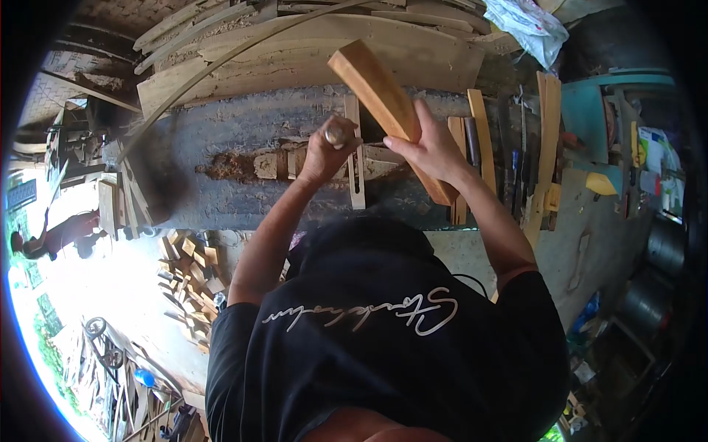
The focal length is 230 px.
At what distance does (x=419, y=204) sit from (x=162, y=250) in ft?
5.86

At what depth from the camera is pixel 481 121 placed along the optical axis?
0.51 m

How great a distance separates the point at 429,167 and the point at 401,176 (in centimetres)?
30.2

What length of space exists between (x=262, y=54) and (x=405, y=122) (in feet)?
2.76

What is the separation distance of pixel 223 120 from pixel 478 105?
72.0cm

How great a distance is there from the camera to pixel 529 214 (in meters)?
0.56

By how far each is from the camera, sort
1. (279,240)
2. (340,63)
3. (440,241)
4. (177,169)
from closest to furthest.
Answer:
1. (340,63)
2. (279,240)
3. (177,169)
4. (440,241)

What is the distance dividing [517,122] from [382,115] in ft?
1.77

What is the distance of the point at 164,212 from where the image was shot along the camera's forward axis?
58.7 cm

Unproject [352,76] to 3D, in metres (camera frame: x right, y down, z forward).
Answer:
(-0.003, -0.194, 0.258)

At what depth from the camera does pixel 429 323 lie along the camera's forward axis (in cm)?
18.3

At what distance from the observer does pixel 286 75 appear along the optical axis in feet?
2.63

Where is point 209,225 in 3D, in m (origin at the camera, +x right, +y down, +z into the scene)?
(-0.450, 0.010, 0.602)

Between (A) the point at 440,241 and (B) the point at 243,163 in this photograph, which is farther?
(A) the point at 440,241

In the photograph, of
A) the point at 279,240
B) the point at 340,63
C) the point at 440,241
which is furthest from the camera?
the point at 440,241

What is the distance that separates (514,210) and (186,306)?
2187 millimetres

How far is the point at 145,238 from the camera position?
128.7 centimetres

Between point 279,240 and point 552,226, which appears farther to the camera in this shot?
point 552,226

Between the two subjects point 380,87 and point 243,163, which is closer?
point 380,87

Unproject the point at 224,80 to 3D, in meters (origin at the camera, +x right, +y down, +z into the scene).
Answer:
(-0.594, -0.646, 0.762)

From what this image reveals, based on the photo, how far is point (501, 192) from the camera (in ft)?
1.85

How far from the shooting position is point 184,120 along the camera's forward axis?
518 millimetres

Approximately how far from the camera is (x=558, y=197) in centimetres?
54.2
